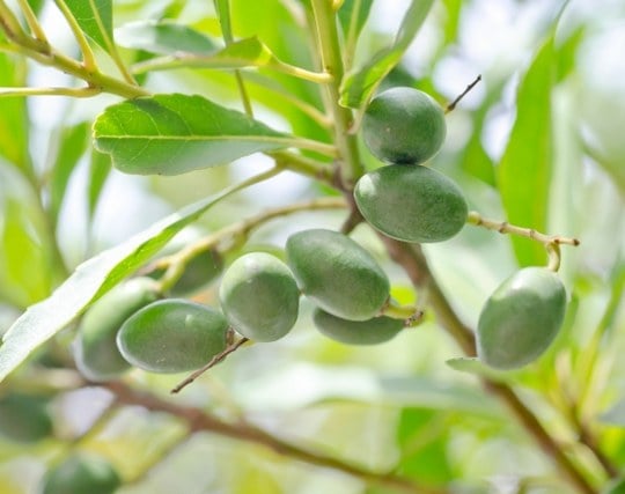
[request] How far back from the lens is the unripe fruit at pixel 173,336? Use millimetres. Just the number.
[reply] 390
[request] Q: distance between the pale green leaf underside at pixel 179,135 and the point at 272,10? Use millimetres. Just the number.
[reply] 146
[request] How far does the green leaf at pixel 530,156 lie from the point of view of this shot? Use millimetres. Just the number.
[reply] 514
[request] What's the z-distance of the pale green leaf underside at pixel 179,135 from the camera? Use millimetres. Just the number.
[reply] 400
